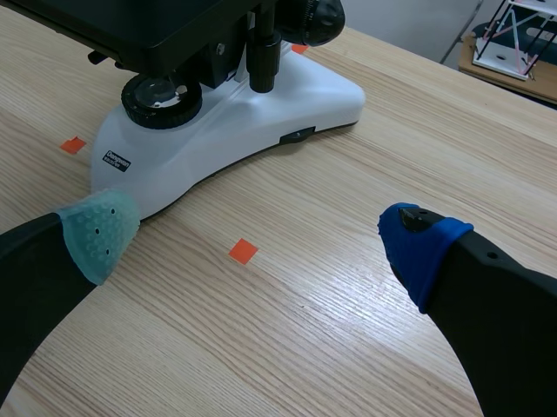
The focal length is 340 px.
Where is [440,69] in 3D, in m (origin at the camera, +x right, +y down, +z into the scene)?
(0.225, -0.199, 0.485)

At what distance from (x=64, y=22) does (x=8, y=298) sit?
0.480ft

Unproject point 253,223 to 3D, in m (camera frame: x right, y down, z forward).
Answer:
(-0.029, 0.016, 0.322)

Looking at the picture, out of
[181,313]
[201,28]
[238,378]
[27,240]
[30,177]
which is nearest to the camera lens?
[27,240]

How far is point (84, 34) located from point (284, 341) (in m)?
0.238

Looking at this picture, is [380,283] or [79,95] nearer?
[380,283]

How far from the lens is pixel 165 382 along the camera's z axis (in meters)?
0.246

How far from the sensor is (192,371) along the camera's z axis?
0.252 metres

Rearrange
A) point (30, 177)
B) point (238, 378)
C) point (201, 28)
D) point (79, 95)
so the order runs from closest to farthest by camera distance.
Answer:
point (201, 28)
point (238, 378)
point (30, 177)
point (79, 95)

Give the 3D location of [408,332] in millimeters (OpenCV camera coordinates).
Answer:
(103, 104, 281)

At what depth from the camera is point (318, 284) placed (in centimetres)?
29.6

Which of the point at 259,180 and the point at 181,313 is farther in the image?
the point at 259,180

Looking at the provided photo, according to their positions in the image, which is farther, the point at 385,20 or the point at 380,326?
the point at 385,20

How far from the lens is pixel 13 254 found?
7.6 cm

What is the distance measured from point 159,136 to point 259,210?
0.113 m

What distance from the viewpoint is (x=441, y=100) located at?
1.463 ft

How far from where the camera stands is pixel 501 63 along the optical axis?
101.6 centimetres

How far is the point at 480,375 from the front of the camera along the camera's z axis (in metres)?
0.081

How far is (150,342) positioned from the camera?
26.0 cm

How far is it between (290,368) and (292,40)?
275 mm

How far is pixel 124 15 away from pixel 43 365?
246mm

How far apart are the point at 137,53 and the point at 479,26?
4.151 feet

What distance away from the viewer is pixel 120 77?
41.2 centimetres
